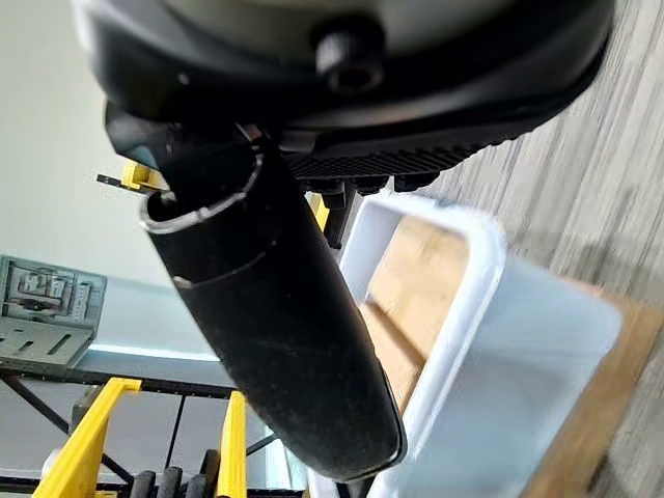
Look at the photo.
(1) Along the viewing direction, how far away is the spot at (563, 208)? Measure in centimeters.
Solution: 73.0 cm
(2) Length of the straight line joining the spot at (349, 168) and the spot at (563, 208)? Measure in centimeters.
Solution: 84.6 cm
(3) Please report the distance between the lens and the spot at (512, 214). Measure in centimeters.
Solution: 87.2 cm
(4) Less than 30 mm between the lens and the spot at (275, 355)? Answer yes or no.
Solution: No
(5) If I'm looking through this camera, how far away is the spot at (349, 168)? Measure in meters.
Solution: 0.079 m
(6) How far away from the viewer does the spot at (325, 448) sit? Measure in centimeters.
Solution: 8.2 cm
